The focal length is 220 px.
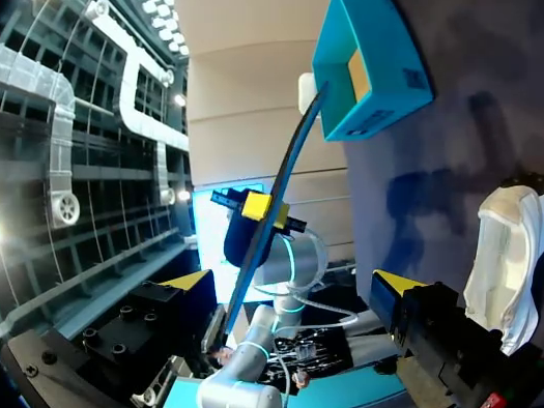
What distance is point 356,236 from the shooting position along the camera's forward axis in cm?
87.0

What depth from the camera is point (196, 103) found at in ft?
6.274

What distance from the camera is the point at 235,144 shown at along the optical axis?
196.9cm

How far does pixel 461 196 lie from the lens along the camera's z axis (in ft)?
0.875

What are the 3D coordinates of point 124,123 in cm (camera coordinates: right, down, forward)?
(-327.5, -168.1, 375.1)

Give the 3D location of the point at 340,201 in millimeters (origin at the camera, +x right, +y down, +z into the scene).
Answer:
(653, -22, 2019)

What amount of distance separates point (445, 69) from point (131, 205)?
630.5 centimetres

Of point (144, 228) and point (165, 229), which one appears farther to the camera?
point (165, 229)

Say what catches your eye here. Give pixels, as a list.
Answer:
- insole (281, 194)

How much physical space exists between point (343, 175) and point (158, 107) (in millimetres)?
5870

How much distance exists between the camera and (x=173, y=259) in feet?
19.367

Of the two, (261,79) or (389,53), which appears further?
(261,79)

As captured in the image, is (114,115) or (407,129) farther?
(114,115)

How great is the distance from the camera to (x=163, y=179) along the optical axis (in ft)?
18.159

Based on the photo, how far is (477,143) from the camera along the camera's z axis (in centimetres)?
21.0

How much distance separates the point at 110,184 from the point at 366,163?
18.090 ft

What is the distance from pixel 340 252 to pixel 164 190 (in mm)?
5200

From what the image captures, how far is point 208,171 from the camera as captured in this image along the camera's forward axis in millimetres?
2005
